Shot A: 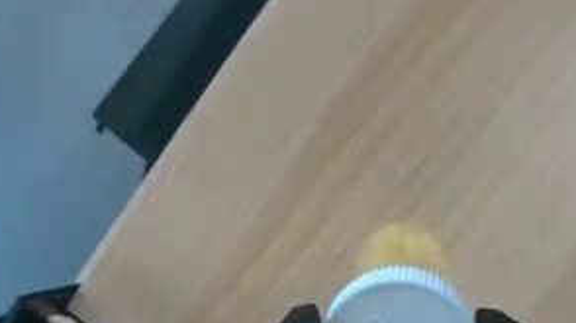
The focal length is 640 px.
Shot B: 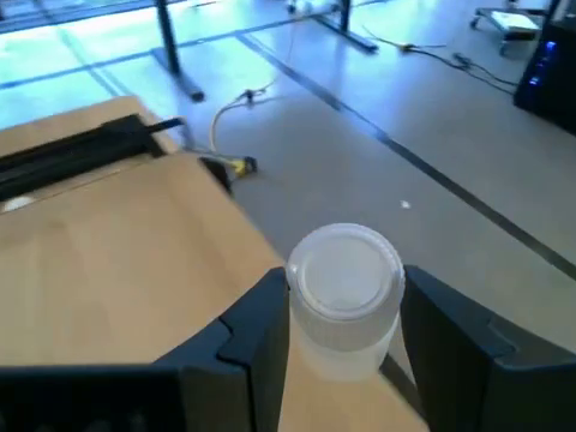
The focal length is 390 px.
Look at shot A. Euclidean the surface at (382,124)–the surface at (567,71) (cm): 5.5
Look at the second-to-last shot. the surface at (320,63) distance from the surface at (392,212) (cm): 4.9
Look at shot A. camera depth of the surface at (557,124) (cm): 17.9
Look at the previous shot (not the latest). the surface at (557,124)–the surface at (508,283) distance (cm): 4.8
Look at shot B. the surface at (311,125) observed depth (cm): 224.1
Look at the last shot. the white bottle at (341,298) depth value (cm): 9.5
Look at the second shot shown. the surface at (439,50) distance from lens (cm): 303.5
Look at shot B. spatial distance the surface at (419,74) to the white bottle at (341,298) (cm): 296.6
